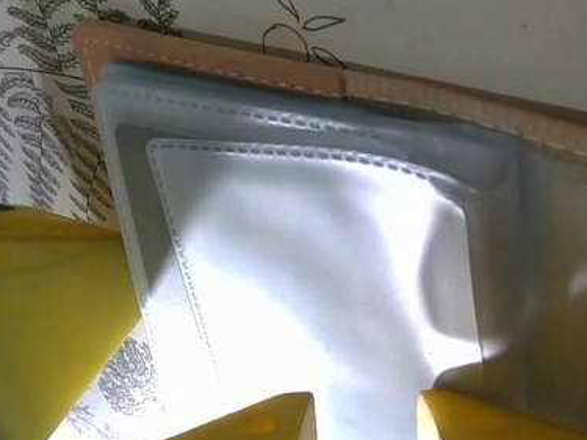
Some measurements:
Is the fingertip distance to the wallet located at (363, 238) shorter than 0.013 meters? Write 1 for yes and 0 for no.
0

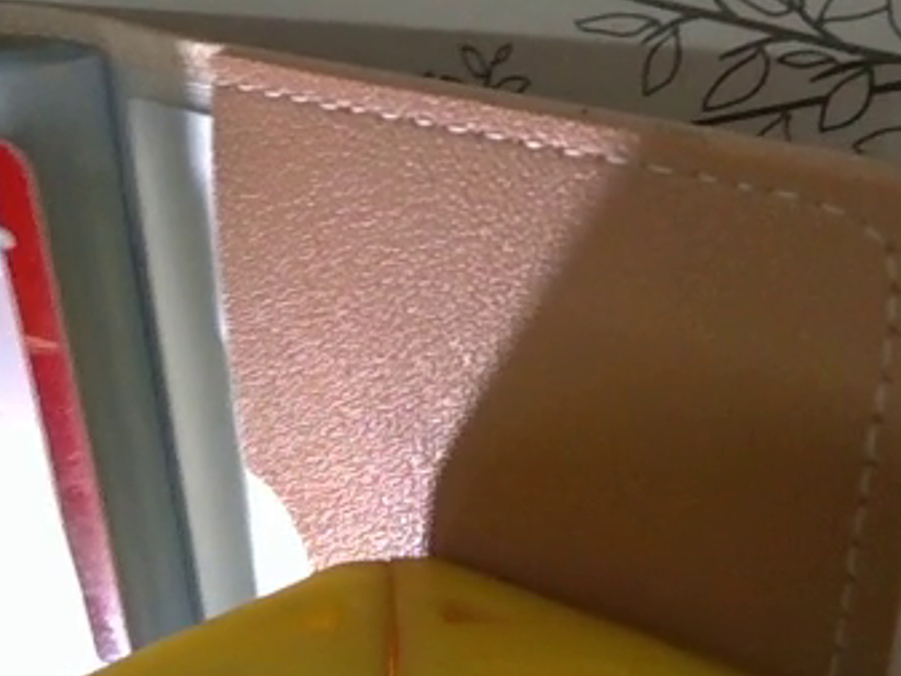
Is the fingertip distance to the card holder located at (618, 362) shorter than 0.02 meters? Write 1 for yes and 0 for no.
0

